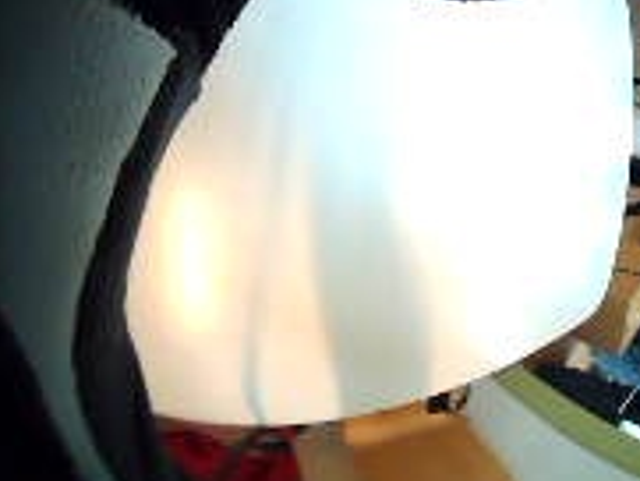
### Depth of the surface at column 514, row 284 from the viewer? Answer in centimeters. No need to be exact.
23 cm

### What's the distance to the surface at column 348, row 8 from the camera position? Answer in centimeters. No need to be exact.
15 cm

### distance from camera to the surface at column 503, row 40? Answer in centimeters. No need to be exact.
16 cm

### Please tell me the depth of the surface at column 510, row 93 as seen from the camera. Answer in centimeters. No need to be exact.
17 cm

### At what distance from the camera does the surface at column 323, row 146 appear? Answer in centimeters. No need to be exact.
18 cm

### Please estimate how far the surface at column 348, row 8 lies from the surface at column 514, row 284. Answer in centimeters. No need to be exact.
30 cm

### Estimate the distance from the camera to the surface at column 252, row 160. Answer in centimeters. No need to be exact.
18 cm

